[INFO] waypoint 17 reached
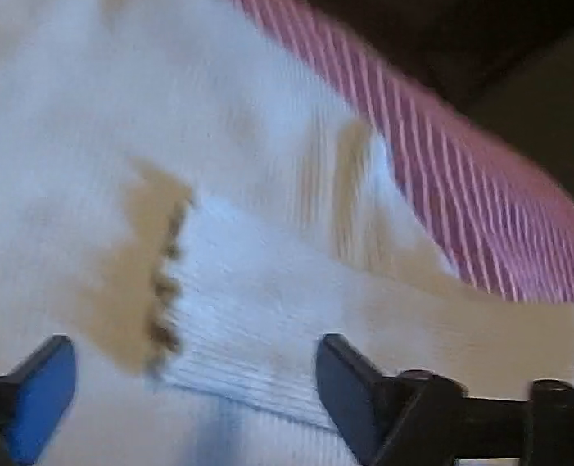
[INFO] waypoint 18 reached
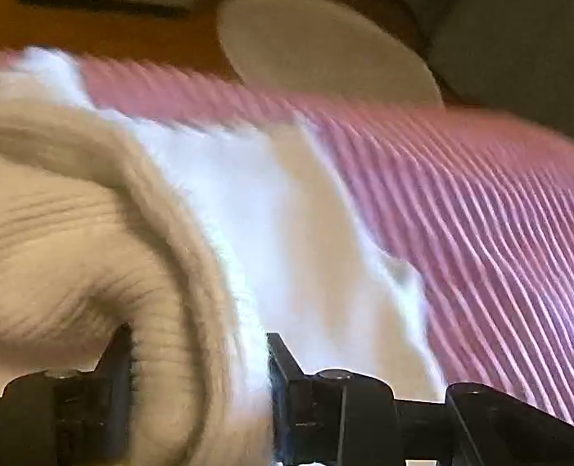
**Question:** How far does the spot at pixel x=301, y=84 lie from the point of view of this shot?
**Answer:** About 1350 mm

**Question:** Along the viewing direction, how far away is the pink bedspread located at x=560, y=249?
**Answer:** About 455 mm

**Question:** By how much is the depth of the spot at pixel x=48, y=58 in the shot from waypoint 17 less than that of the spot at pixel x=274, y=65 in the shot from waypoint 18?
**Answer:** 1112 mm

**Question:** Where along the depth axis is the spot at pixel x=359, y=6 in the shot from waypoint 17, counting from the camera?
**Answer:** About 1789 mm

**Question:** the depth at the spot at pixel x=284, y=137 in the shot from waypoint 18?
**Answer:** About 383 mm

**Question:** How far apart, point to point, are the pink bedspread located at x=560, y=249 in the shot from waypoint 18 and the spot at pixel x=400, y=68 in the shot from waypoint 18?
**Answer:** About 1218 mm

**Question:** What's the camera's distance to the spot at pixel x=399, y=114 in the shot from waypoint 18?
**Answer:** About 464 mm

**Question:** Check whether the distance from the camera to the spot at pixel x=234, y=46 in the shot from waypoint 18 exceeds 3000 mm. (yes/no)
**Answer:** No

